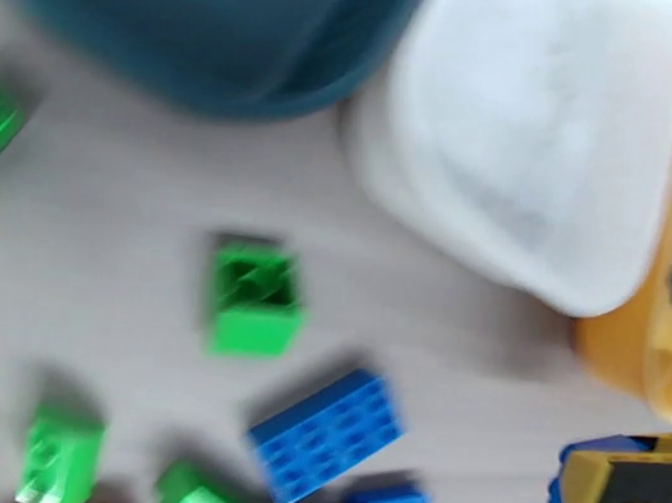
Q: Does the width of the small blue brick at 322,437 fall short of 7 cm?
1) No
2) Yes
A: 2)
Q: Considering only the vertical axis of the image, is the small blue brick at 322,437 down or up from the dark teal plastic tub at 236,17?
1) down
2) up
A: 1)
